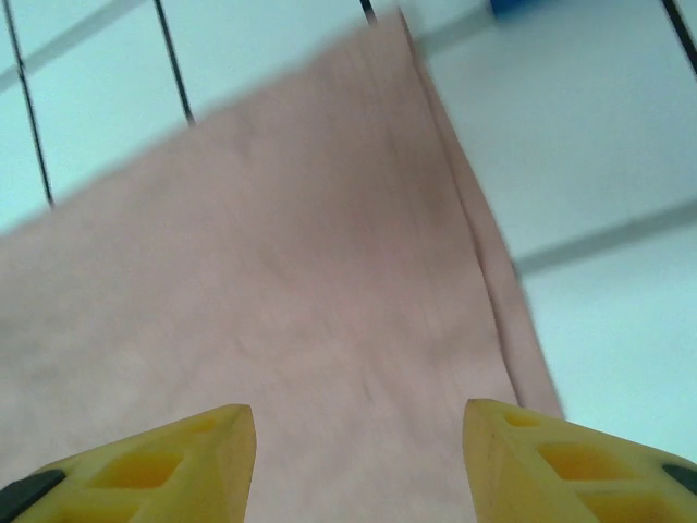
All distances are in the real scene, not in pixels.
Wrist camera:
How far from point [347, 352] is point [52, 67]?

approximately 23.5 cm

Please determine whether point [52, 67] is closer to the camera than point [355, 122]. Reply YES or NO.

NO

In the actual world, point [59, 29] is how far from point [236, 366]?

approximately 21.9 cm

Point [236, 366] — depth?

approximately 19.9 cm

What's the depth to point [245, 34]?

approximately 20.6 cm

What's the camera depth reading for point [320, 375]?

approximately 18.7 cm

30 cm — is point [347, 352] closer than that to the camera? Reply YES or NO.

YES

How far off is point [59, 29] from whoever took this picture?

approximately 24.4 cm

